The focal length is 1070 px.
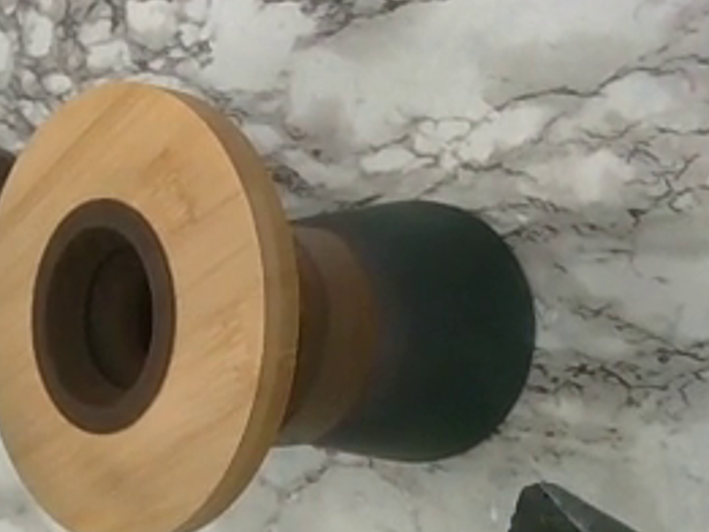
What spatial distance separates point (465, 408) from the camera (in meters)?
0.341

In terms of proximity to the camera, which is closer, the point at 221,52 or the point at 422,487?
the point at 422,487

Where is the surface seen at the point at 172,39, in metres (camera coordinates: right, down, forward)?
(-0.082, -0.101, 0.484)

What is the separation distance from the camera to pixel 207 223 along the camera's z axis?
247mm

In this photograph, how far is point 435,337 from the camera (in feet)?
1.055

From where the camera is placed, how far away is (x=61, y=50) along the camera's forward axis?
1.774 ft

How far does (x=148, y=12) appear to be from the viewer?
495 millimetres

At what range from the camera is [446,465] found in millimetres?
374

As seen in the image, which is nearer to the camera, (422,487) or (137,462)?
(137,462)

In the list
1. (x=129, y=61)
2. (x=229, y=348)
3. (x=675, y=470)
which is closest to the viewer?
(x=229, y=348)

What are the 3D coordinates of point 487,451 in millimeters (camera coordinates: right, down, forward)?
(45, 63, 364)

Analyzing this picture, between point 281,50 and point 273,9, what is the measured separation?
1.8 cm

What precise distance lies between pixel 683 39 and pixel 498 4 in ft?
0.222

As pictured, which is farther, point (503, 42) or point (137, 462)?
point (503, 42)

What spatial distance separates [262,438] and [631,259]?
14.7 centimetres

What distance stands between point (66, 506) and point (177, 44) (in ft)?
0.852

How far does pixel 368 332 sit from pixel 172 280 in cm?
6.9

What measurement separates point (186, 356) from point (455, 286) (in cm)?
11.0

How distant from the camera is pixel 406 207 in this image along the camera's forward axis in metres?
0.362

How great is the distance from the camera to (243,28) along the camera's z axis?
1.486 feet

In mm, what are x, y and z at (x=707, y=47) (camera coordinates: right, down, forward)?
(101, -62, 326)

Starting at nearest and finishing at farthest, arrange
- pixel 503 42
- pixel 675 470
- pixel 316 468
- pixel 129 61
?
pixel 675 470, pixel 503 42, pixel 316 468, pixel 129 61

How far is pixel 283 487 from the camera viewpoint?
0.423m
